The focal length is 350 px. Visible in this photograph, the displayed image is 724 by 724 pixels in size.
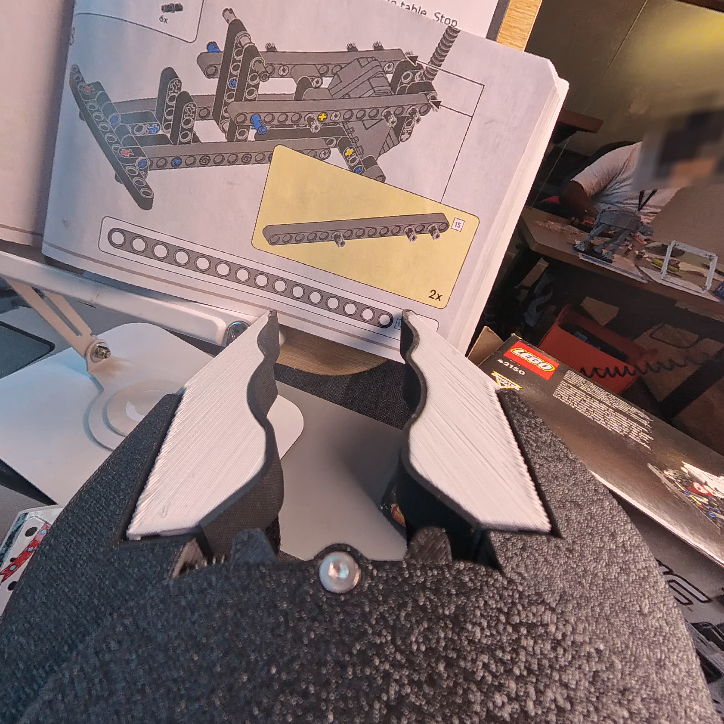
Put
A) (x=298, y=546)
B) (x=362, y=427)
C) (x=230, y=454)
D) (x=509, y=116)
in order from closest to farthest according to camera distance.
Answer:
(x=230, y=454) < (x=509, y=116) < (x=298, y=546) < (x=362, y=427)

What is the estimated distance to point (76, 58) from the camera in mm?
118

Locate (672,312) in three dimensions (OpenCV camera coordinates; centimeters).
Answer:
(115.5, -19.0, 136.2)

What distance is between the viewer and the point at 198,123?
0.123 meters

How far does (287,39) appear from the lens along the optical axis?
0.120m

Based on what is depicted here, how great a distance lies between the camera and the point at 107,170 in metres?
0.124

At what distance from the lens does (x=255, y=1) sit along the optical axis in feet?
0.377

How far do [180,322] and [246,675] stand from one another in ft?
0.422

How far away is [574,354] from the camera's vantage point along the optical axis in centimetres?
167.8

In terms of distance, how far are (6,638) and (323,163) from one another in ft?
0.489

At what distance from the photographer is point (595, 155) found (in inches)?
76.55

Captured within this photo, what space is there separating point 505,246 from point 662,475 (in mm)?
139

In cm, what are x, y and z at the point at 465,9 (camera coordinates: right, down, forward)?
(3.8, -13.3, 12.8)

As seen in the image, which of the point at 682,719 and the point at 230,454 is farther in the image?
the point at 230,454

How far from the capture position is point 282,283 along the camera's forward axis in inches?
5.69

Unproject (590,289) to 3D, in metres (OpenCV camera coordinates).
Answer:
(0.901, -0.296, 1.424)

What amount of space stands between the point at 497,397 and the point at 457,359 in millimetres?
18

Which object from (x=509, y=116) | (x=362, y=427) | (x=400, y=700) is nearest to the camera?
(x=400, y=700)

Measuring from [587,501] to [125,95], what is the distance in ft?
0.609

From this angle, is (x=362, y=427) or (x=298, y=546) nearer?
(x=298, y=546)

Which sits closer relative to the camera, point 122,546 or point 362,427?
point 122,546

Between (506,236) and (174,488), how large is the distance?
14.9 centimetres

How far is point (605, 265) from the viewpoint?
1.256m
